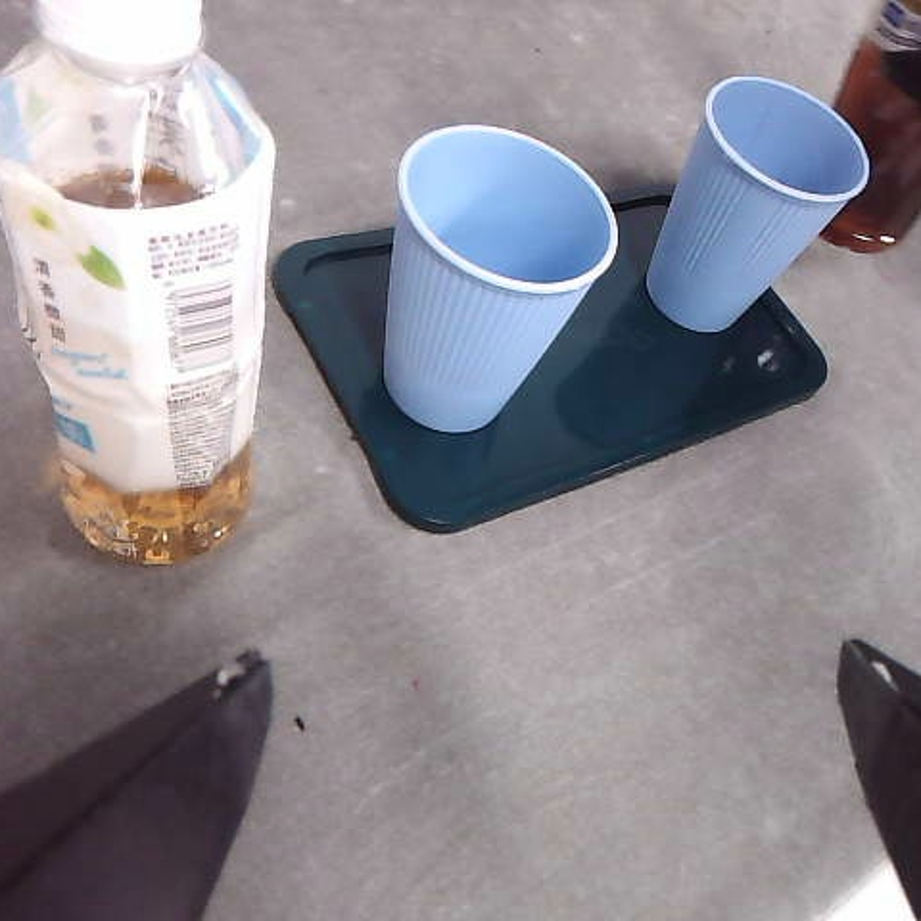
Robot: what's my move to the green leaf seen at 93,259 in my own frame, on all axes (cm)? left: 10.5 cm, up: 4.5 cm and forward: 9.4 cm
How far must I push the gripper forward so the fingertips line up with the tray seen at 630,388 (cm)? 31.6 cm
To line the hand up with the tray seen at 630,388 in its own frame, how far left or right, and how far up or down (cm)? right: 3.5 cm and down: 4.7 cm
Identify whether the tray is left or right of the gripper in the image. right
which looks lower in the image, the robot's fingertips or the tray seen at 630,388 the robot's fingertips
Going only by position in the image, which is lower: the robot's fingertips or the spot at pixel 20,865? the spot at pixel 20,865
